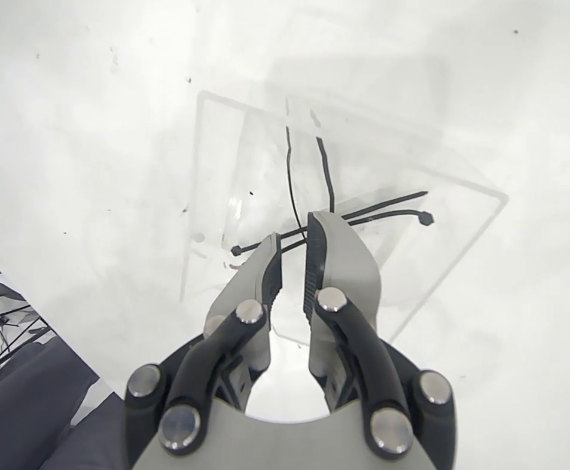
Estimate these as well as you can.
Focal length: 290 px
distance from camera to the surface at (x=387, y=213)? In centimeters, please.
13 cm.
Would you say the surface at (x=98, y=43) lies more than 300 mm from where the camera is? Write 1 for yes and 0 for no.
0
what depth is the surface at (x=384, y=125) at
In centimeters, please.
11 cm.
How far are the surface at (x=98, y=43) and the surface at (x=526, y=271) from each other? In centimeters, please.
22 cm.
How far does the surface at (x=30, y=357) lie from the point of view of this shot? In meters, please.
0.68 m.
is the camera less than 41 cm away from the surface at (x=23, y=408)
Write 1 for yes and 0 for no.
0
